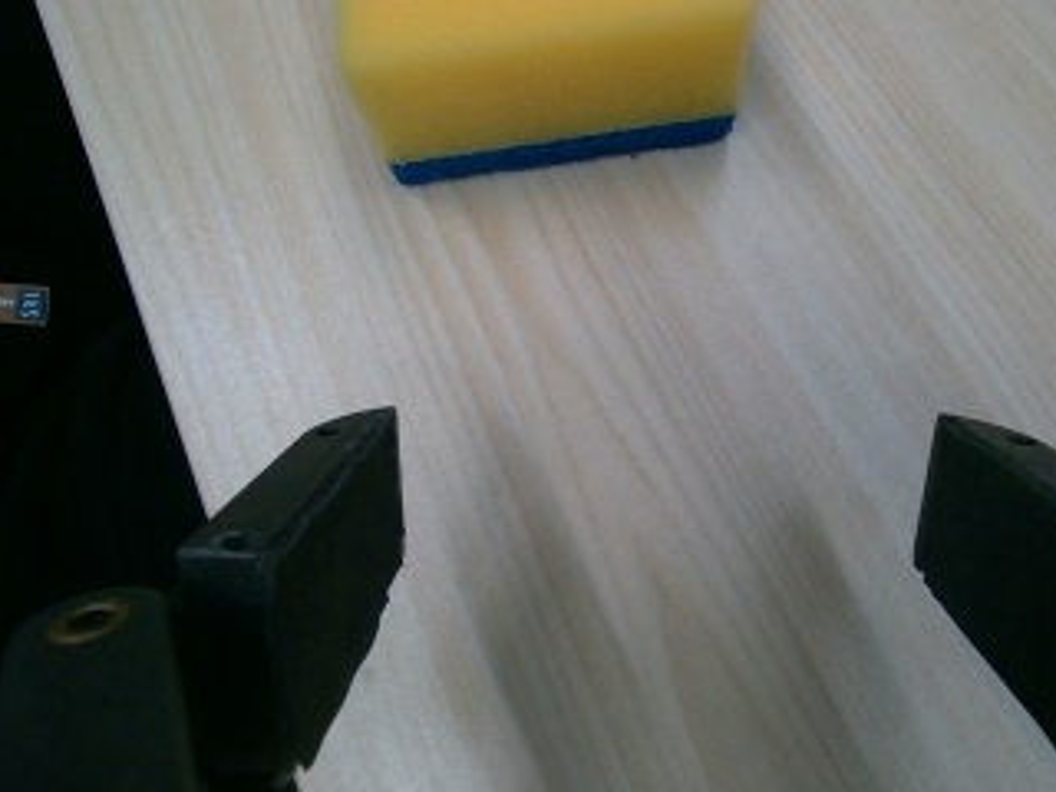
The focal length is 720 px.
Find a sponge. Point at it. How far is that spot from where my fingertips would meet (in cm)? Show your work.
Where the fingertips would meet: pixel (646, 437), depth ~ 11.2 cm
Sponge: pixel (499, 84), depth ~ 12.2 cm
Ahead = object depth - fingertip depth = 12.2 - 11.2 = 1.0 cm
Right of the fingertips ~ -2.4 cm
Down from the fingertips ~ -6.0 cm
Distance = sqrt(ahead**2 + right**2 + down**2) = sqrt(1.0**2 + (-2.4)**2 + (-6.0)**2) = 6.5 cm
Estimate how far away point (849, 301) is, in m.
0.135
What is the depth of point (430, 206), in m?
0.145
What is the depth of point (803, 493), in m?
0.125
